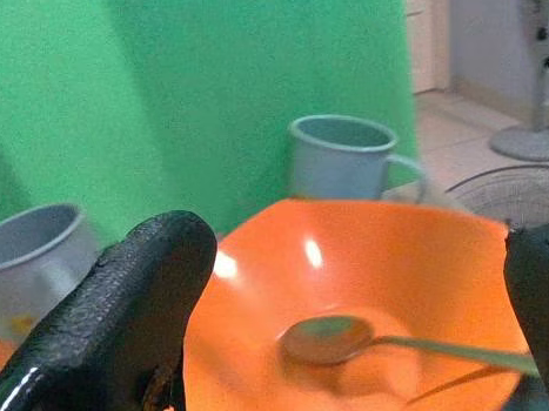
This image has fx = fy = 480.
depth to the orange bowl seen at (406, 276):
28.4cm.
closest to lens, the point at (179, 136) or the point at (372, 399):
The point at (372, 399).
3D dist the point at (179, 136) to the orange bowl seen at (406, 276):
21.5cm.
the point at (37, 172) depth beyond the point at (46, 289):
7.3cm.
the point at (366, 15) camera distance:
37.3cm.
